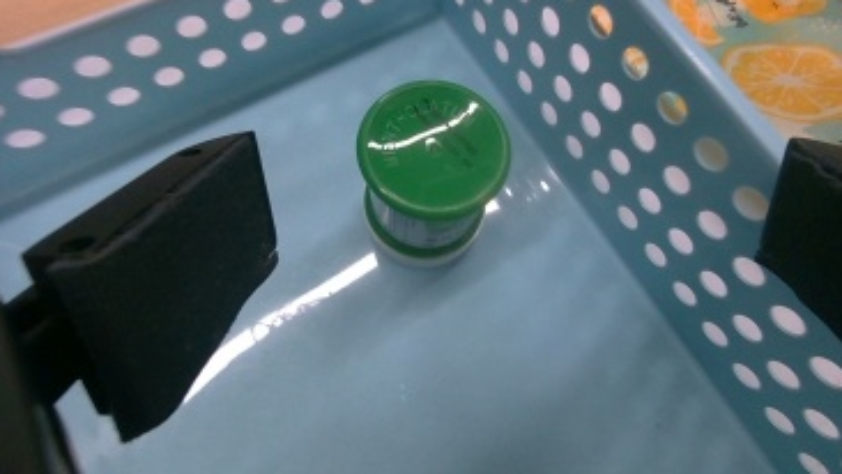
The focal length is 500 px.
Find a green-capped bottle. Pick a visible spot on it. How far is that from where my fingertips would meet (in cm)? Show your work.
Where the fingertips would meet: at (504, 176), depth ≈ 10.8 cm
Green-capped bottle: at (433, 169), depth ≈ 12.7 cm
Ahead = object depth - fingertip depth = 12.7 - 10.8 = 1.9 cm
Right of the fingertips ≈ -1.7 cm
Down from the fingertips ≈ -0.3 cm
Distance = sqrt(ahead^2 + right^2 + down^2) = sqrt(1.9^2 + (-1.7)^2 + (-0.3)^2) = 2.6 cm
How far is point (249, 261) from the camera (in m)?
0.076
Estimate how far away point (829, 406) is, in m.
0.128
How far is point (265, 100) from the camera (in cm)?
18.7
